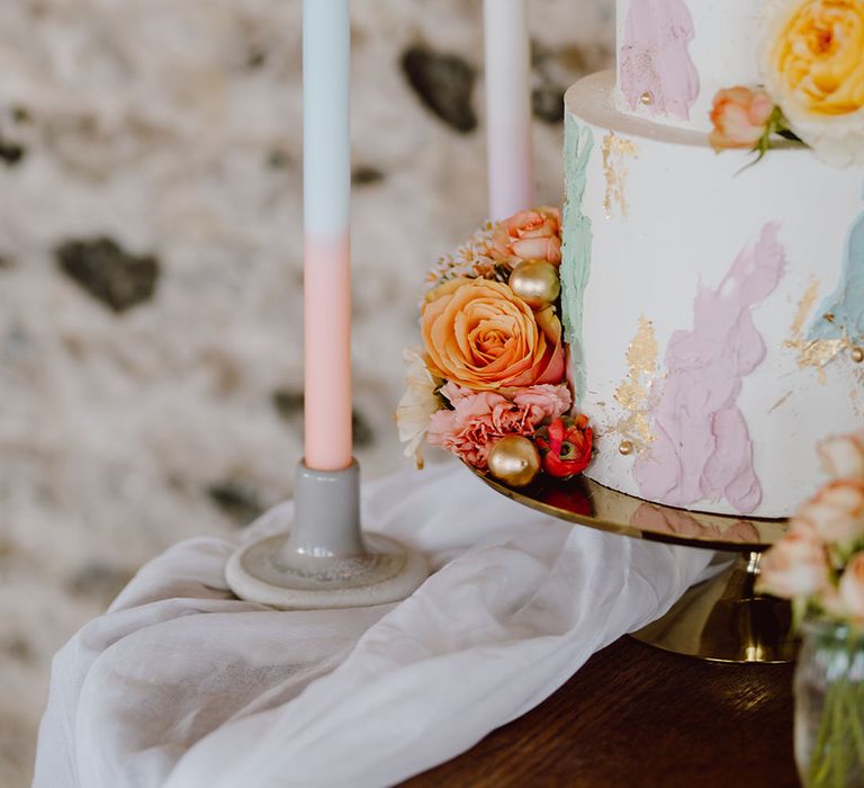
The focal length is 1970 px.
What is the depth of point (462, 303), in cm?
91.5
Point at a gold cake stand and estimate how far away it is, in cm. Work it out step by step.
Location: (704, 603)
Edges: (475, 471), (794, 644)
Size in pixels = sqrt((794 - 475)^2 + (644 - 471)^2) = 363 px
Physical size ≈ 16.7 cm
Distance = focal length * physical size / size in pixels = 1970 * 16.7 / 363 = 90.6 cm
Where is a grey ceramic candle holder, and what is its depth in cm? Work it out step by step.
Location: (324, 553)
Edges: (230, 560), (421, 555)
Size in pixels = sqrt((421 - 230)^2 + (560 - 555)^2) = 191 px
Physical size ≈ 9.5 cm
Distance = focal length * physical size / size in pixels = 1970 * 9.5 / 191 = 98.0 cm
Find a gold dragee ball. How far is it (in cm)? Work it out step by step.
Location: (514, 460)
Edges: (502, 438), (527, 483)
Size in pixels = sqrt((527 - 502)^2 + (483 - 438)^2) = 51 px
Physical size ≈ 2.3 cm
Distance = focal length * physical size / size in pixels = 1970 * 2.3 / 51 = 88.8 cm
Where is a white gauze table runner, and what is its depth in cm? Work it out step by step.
Location: (343, 663)
Edges: (39, 731), (709, 556)
Size in pixels = sqrt((709 - 39)^2 + (731 - 556)^2) = 692 px
Physical size ≈ 30.7 cm
Distance = focal length * physical size / size in pixels = 1970 * 30.7 / 692 = 87.4 cm
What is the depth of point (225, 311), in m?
1.207
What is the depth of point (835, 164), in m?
0.802
